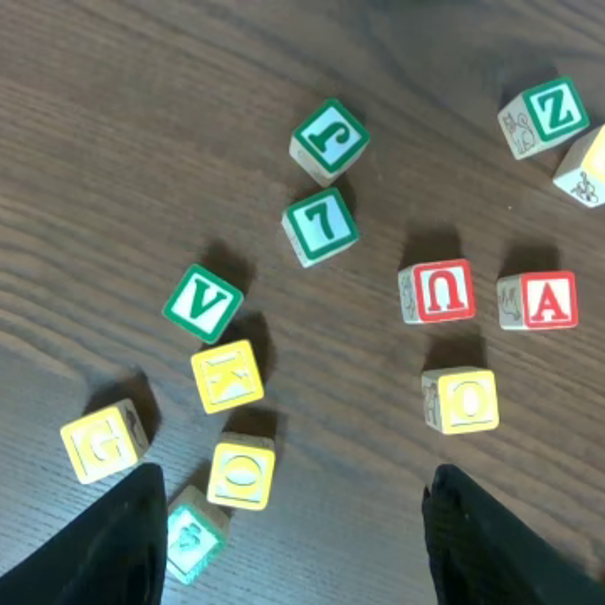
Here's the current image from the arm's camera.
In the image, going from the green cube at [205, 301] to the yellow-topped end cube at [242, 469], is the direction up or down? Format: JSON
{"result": "down"}

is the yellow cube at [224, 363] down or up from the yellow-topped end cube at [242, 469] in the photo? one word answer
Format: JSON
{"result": "up"}

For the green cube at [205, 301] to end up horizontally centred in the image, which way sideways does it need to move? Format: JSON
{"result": "right"}

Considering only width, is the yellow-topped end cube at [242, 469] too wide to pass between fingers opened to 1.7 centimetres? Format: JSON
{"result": true}

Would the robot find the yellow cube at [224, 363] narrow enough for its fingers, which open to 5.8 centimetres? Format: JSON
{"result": true}

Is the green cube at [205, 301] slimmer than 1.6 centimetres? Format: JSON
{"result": false}

